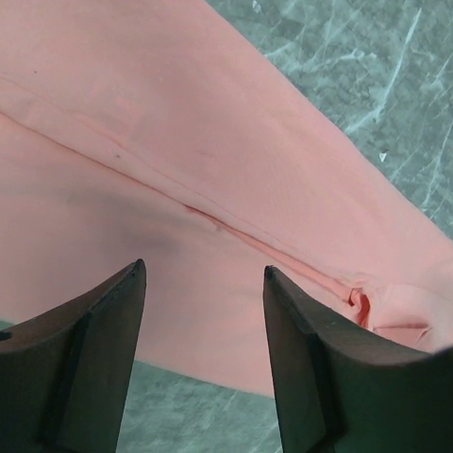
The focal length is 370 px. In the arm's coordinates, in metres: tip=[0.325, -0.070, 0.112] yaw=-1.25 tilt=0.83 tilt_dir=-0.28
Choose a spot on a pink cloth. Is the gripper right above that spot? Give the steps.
Pink cloth: pixel (97, 136)
Spot straight below the gripper: (126, 226)
Error right in the picture ≈ -0.015 m
Error up in the picture ≈ 0.056 m
Picture right, in the arm's axes = (cos(yaw), sin(yaw)) = (cos(-1.25), sin(-1.25)) = (0.315, -0.949)
Picture up, in the arm's axes = (-sin(yaw), cos(yaw)) = (0.949, 0.315)
Move = error right × picture right + error up × picture up = -0.015 × (0.315, -0.949) + 0.056 × (0.949, 0.315) = (0.048, 0.032) m
New position = tip + move = (0.325, -0.070) + (0.048, 0.032) = (0.373, -0.038) m
Length of the move = √(0.048² + 0.032²) = 0.058 m
Lined up (within 0.02 m)? 0.058 ≥ 0.02, so no
